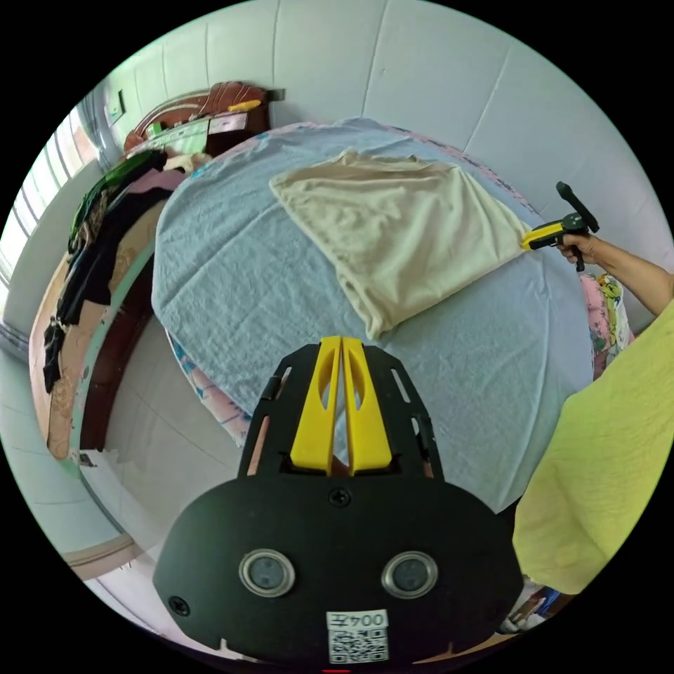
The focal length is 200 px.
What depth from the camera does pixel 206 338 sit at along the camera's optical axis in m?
0.236

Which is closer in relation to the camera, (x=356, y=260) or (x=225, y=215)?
(x=356, y=260)

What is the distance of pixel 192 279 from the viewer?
26.1cm

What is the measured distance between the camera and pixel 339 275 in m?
0.282

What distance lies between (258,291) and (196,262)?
146 millimetres

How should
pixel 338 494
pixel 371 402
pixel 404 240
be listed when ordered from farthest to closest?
1. pixel 404 240
2. pixel 371 402
3. pixel 338 494

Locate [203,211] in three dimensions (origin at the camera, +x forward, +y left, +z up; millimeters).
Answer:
(314, 297, 289)

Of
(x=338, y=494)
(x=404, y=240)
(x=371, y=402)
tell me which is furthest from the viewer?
(x=404, y=240)

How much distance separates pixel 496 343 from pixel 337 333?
0.274m

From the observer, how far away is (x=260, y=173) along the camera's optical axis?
1.212ft

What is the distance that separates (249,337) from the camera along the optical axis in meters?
0.244

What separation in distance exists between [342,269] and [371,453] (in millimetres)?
248

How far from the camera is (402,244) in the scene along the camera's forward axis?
0.989ft

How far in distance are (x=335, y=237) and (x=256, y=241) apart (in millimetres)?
136

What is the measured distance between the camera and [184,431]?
38.23 inches

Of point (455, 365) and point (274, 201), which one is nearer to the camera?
point (455, 365)

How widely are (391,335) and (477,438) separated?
0.197 m

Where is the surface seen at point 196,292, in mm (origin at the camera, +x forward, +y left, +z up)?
(255, 224, 80)

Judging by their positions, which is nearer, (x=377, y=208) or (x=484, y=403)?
(x=484, y=403)

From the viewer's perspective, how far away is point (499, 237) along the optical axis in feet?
1.250

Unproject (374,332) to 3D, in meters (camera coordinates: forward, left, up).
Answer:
(0.254, -0.045, 0.015)

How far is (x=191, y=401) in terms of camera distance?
1049mm

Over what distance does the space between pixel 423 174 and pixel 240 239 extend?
21.87 inches
